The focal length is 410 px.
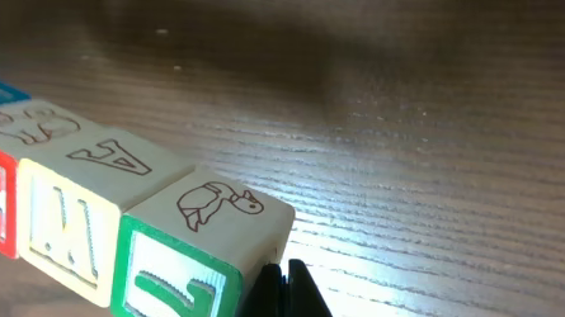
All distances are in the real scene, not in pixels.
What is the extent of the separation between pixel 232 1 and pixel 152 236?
120 millimetres

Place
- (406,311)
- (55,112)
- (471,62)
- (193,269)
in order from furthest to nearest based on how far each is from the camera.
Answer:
(406,311)
(471,62)
(55,112)
(193,269)

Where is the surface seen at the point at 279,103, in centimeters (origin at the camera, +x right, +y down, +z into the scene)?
(-0.1, -2.3, 17.3)

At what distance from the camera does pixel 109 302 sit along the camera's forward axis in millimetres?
93

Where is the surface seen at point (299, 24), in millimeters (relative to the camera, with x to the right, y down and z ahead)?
(7, -54, 165)

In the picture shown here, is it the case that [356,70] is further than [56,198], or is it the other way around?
[356,70]

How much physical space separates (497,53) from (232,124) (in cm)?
10.6

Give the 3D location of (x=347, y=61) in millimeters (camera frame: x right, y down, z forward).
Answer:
(26, -39, 163)

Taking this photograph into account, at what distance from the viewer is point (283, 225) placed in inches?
3.93

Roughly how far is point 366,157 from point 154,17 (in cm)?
11.2

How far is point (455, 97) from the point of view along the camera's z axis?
155 millimetres

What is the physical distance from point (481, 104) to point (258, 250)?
0.358 feet

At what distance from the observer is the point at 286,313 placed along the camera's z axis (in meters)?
0.07

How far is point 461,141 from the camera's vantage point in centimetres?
15.7

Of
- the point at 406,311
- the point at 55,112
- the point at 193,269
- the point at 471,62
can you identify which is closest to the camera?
the point at 193,269

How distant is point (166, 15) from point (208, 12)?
0.067 ft

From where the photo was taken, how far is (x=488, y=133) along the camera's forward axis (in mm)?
154

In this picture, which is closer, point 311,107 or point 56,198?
point 56,198

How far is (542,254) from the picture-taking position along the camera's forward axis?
15.5 cm

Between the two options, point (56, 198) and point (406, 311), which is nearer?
point (56, 198)

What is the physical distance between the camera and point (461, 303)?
0.546 ft

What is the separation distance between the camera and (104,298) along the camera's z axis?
0.307ft

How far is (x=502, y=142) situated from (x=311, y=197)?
0.08 meters
